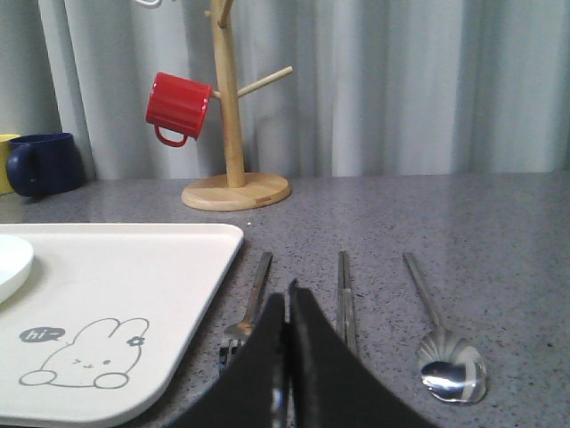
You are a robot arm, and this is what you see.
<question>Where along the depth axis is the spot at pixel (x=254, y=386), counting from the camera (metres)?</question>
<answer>~0.072 m</answer>
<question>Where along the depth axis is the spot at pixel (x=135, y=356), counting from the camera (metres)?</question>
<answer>~0.282 m</answer>
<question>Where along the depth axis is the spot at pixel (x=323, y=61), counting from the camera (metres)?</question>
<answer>~0.638 m</answer>
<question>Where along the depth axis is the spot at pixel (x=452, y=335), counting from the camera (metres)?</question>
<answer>~0.269 m</answer>
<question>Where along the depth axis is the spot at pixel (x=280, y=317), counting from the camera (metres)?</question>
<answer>~0.097 m</answer>
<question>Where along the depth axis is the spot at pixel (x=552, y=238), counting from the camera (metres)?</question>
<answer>~0.424 m</answer>
